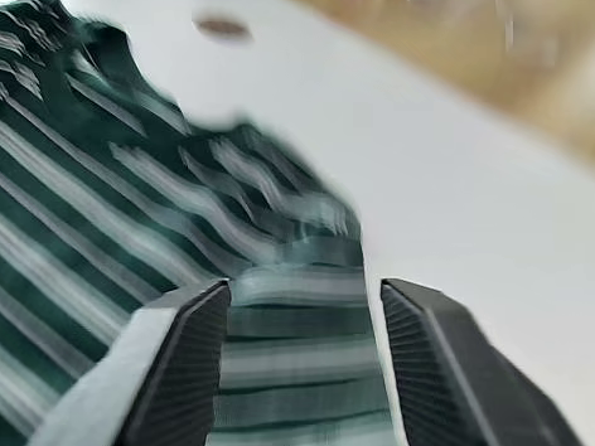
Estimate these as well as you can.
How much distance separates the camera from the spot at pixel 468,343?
Roughly 2.5 in.
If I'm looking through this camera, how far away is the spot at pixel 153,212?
Roughly 7.4 in.
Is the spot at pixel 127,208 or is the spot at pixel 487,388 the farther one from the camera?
The spot at pixel 127,208.
